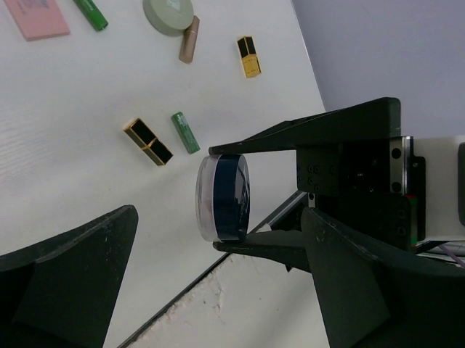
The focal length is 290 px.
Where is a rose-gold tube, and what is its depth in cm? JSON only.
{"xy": [189, 40], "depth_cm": 46.2}
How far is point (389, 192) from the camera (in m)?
0.180
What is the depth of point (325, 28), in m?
0.714
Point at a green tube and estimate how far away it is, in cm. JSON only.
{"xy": [185, 132], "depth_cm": 44.8}
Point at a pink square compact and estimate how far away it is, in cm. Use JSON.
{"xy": [36, 18], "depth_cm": 33.3}
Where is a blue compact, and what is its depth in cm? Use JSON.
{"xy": [224, 197], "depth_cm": 18.5}
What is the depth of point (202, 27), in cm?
49.9
